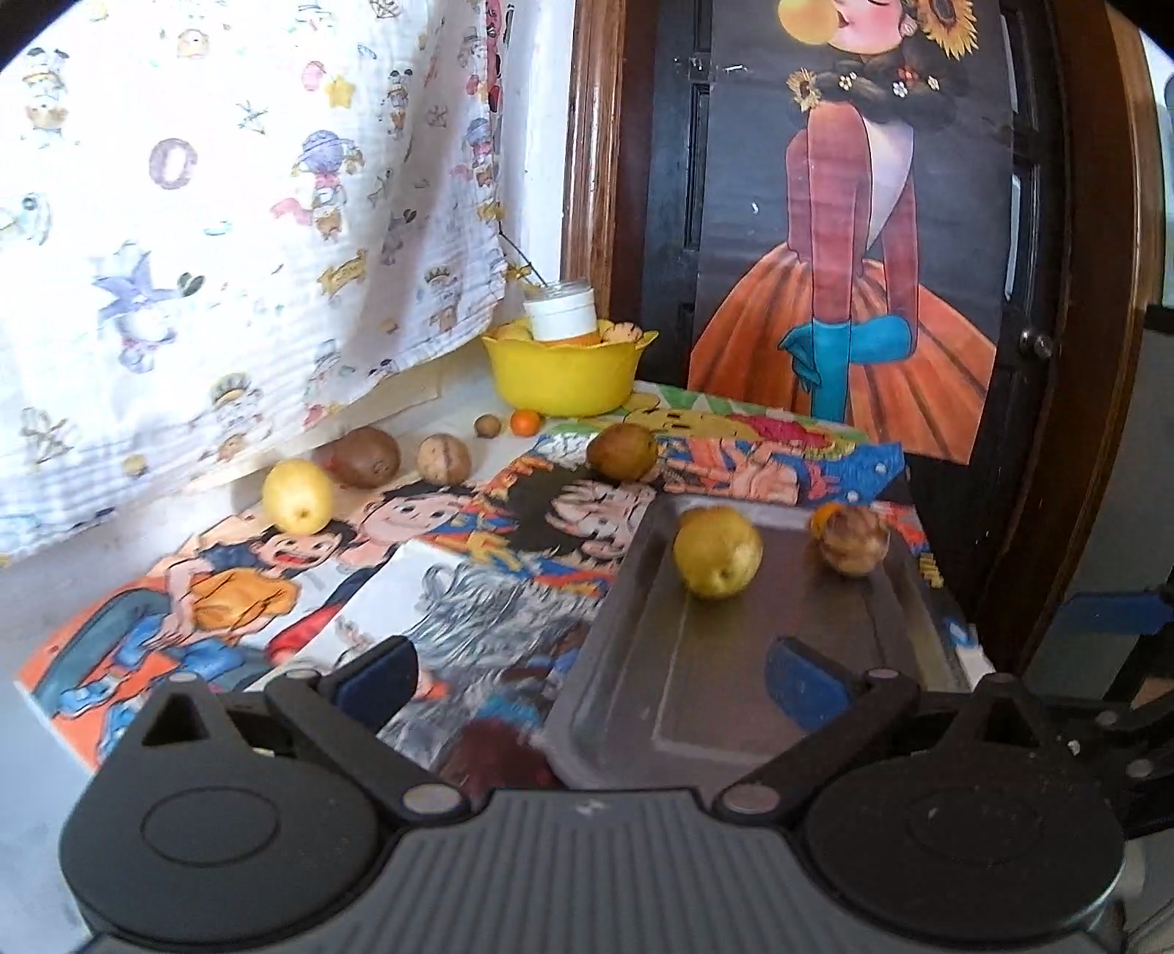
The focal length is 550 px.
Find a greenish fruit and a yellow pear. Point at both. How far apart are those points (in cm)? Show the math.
Greenish fruit: at (622, 452), depth ≈ 46.7 cm
Yellow pear: at (717, 551), depth ≈ 30.6 cm
Difference across the image ≈ 8.6 cm
Depth difference = 46.7 − 30.6 = 16.1 cm
Total distance = √(difference across the image² + depth difference²) = √(8.6² + 16.1²) = 18.3 cm
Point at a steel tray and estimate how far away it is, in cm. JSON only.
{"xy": [704, 704], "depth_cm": 24.8}
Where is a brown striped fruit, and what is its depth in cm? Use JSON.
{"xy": [851, 541], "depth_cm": 33.4}
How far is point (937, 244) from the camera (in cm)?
75.6
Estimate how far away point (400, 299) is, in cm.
48.9
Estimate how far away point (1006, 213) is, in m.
0.685
